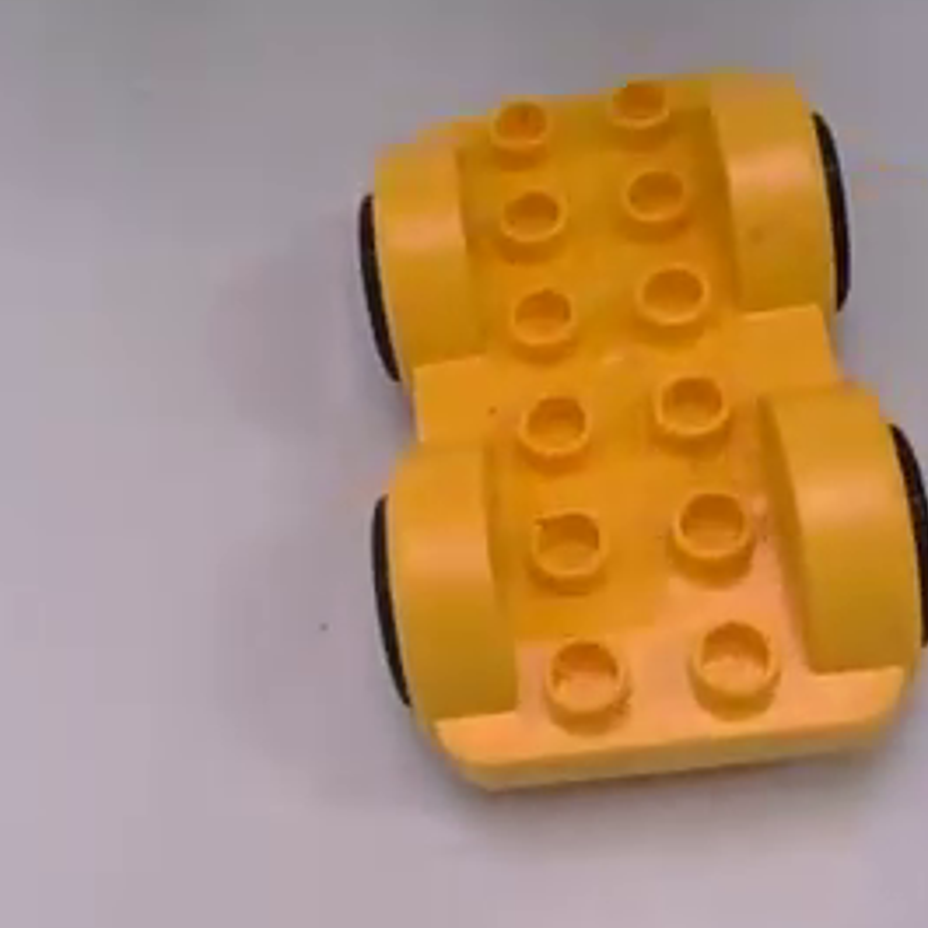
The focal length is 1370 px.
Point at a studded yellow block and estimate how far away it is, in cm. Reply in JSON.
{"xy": [660, 544], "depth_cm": 15.1}
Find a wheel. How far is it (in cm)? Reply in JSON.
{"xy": [369, 264], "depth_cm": 18.1}
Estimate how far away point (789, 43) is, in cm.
21.4
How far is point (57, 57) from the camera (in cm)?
24.8
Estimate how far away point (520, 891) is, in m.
0.164
